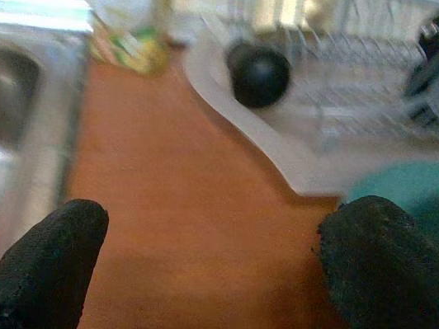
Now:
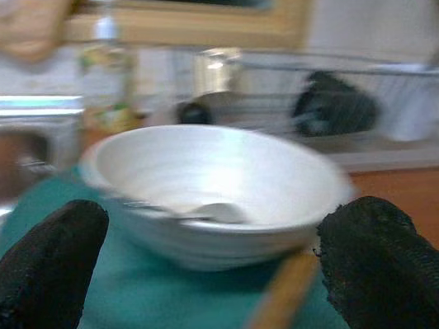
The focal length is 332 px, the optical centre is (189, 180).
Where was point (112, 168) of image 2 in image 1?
hidden
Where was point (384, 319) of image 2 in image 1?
on the gripper
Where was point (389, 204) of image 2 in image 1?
on the gripper
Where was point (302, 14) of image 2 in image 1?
out of view
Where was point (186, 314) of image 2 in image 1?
out of view
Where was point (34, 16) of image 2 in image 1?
out of view
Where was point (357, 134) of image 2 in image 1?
out of view
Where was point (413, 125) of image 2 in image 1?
out of view
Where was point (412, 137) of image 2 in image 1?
out of view
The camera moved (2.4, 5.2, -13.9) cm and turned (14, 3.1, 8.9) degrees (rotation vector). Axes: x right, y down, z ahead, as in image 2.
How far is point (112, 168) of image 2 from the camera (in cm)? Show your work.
In image 1: hidden, so can't triangulate
Estimated depth ≈ 22.7 cm
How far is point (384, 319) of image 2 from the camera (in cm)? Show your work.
In image 1: it moves with the camera, so can't triangulate
Estimated depth ≈ 7.0 cm
